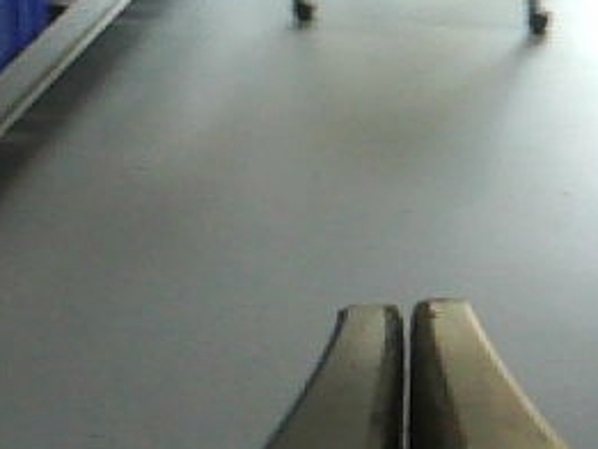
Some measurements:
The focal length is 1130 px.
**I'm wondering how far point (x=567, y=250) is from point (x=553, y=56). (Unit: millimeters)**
651 millimeters

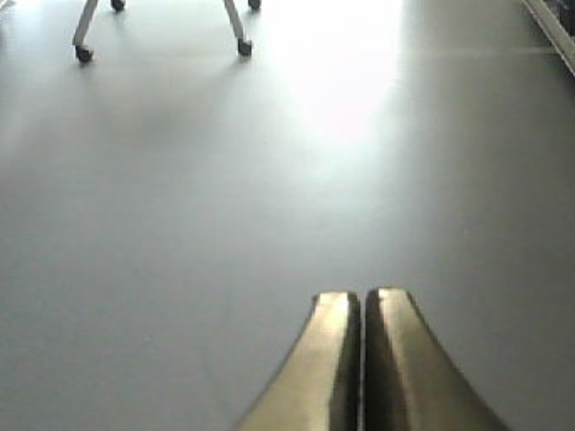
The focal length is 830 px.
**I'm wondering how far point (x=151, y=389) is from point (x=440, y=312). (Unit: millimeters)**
534 millimeters

